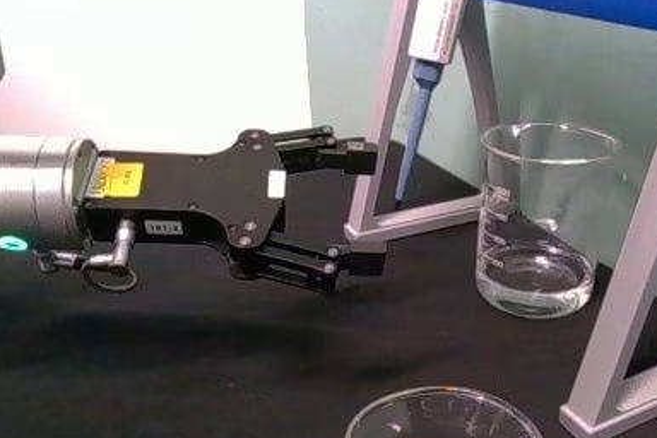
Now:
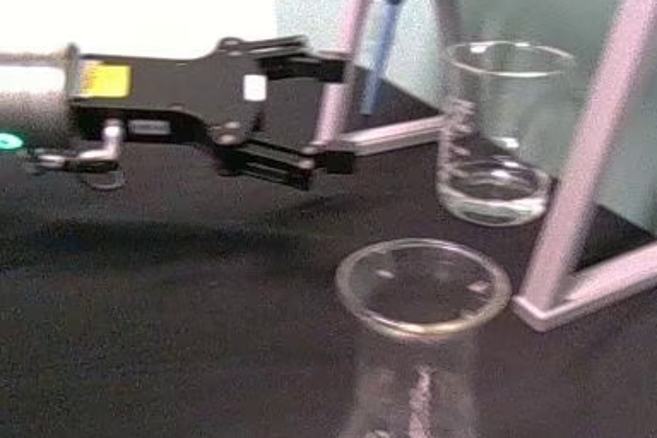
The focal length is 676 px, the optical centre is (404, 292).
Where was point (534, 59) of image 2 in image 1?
[578, 142]
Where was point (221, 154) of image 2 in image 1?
[239, 257]
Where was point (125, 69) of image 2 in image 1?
[140, 166]
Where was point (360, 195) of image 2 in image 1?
[391, 283]
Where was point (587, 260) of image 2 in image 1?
[640, 361]
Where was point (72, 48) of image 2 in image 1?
[88, 145]
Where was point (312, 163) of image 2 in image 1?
[336, 266]
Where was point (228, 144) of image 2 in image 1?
[246, 247]
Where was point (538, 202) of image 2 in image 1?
[582, 292]
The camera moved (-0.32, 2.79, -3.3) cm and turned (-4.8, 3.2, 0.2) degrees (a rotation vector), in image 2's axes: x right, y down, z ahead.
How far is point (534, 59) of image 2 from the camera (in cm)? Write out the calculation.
Same point in image 1: (578, 142)
Lens distortion: small
With the camera's turn undone = (578, 142) rotated by (4.8, -3.2, -0.2) degrees = (541, 83)
Disparity in y = 83 − 59 = 24 px
Pixels from centre = 83 − 292 = -209 px
Depth = (focal length × move down − pixels from centre × move ahead) ÷ disparity = (676 × 2.79 − (-209) × (-3.3)) ÷ 24 = (1886.04 − 689.7) ÷ 24 = 1196.34 ÷ 24 = 49.8 cm
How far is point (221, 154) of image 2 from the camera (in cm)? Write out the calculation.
Same point in image 1: (239, 257)
Lens distortion: small
With the camera's turn undone = (239, 257) rotated by (4.8, -3.2, -0.2) degrees = (197, 199)
Disparity in y = 199 − 154 = 45 px
Pixels from centre = 199 − 292 = -93 px
Depth = (focal length × move down − pixels from centre × move ahead) ÷ disparity = (676 × 2.79 − (-93) × (-3.3)) ÷ 45 = (1886.04 − 306.9) ÷ 45 = 1579.14 ÷ 45 = 35.1 cm
